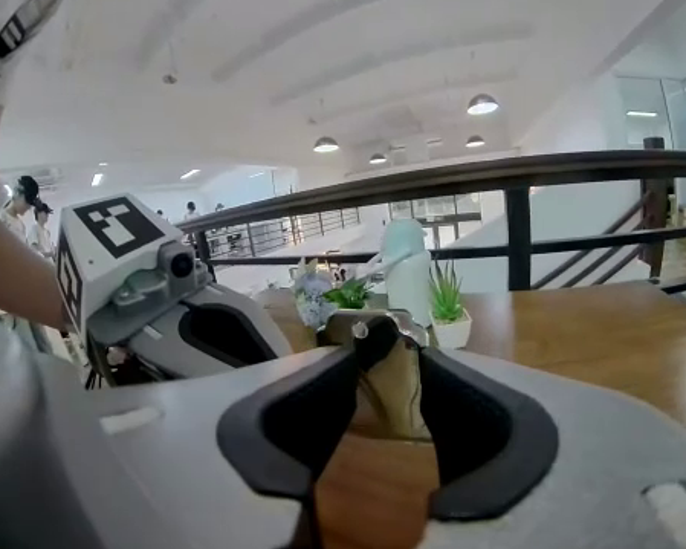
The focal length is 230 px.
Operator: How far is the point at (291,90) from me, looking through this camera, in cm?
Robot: 370.4cm.
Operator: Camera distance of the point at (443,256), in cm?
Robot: 59.9cm.
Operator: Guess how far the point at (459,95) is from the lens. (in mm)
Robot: 3460mm.
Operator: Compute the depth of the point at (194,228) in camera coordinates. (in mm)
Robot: 1141mm.
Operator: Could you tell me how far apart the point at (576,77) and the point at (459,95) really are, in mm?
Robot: 2671mm.
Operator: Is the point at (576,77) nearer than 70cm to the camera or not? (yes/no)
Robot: No.
